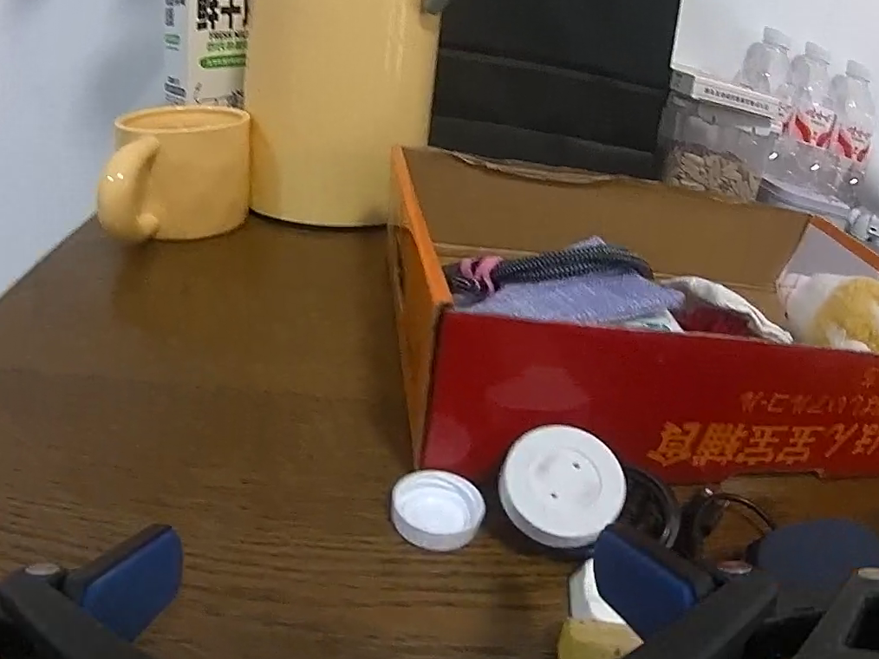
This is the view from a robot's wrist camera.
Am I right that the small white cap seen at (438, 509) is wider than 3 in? No.
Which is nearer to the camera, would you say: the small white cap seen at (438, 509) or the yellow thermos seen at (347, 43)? Of the small white cap seen at (438, 509) and the yellow thermos seen at (347, 43), the camera is closer to the small white cap.
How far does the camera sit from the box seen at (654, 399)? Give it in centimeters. The depth of the box seen at (654, 399) is 21.3 cm.
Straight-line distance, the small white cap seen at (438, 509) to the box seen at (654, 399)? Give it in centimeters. The estimated distance from the box seen at (654, 399) to the small white cap seen at (438, 509) is 8.5 cm.
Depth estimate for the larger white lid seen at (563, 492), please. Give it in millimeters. The distance between the lens and the larger white lid seen at (563, 492) is 198 mm.
